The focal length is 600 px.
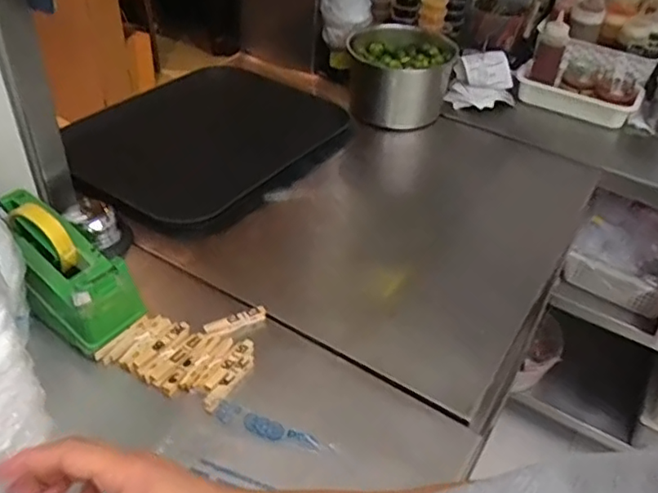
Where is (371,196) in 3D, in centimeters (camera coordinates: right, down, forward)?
(7.9, -9.3, 110.8)

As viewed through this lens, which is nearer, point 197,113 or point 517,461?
point 197,113

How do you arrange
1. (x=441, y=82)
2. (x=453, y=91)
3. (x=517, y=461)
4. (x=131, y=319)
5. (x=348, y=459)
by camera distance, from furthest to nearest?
(x=517, y=461)
(x=453, y=91)
(x=441, y=82)
(x=131, y=319)
(x=348, y=459)

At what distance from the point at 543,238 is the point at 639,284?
19.9cm

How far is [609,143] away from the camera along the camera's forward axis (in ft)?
3.710

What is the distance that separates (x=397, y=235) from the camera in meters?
1.152

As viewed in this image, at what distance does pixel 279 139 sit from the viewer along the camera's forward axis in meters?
1.108

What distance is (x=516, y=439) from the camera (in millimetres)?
1518

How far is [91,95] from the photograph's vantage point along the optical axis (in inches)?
94.22

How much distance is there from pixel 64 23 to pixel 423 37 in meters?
1.634

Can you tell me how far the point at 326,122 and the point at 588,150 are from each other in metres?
0.511

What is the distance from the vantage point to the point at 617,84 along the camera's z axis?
1129 mm

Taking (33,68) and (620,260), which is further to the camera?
(620,260)

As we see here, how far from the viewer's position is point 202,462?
1.838ft

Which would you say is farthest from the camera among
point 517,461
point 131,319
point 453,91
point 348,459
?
point 517,461

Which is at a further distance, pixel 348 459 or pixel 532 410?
pixel 532 410

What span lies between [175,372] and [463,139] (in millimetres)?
756

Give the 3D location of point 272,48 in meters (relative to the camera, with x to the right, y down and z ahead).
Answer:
(-0.117, -0.408, 1.236)

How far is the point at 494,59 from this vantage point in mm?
1130

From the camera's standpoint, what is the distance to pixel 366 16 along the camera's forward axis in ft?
3.652

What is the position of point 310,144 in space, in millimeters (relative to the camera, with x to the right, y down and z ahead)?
(-33, -186, 1088)

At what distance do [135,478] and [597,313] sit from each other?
112.9 cm

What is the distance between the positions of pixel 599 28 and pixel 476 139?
33.5cm
